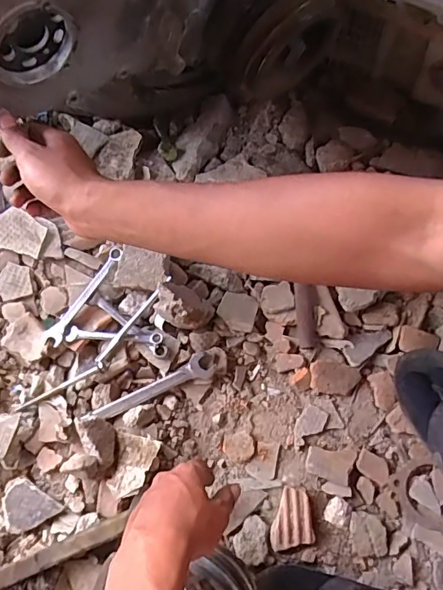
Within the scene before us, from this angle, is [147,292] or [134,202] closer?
[134,202]

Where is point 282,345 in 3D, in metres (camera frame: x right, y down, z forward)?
(0.081, 0.068, 0.622)

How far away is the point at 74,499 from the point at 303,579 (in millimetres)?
279

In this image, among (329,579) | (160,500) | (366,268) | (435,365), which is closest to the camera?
(366,268)

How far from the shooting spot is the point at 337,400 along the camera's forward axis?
61.0 cm

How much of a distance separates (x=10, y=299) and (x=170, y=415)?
0.869 feet

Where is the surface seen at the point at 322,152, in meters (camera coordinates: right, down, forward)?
(0.150, -0.212, 0.687)

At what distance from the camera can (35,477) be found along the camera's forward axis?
0.57 meters

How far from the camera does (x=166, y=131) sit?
0.70m

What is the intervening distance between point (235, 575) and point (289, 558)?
109mm

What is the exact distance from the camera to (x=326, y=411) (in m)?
0.60

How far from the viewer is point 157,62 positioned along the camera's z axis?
49.8cm

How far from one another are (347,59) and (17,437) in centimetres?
68.2

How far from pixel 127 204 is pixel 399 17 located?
0.42 m

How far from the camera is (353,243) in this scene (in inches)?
12.31

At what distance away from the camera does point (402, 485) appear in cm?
57.5

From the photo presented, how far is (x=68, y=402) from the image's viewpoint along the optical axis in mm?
581

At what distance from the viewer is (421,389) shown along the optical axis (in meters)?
0.58

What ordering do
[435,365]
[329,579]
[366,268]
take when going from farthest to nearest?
[435,365] → [329,579] → [366,268]

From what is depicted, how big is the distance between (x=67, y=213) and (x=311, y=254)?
0.21 metres

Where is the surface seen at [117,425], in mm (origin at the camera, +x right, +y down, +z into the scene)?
(-129, 162, 574)

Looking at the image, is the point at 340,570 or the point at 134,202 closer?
the point at 134,202

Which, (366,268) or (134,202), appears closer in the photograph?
(366,268)
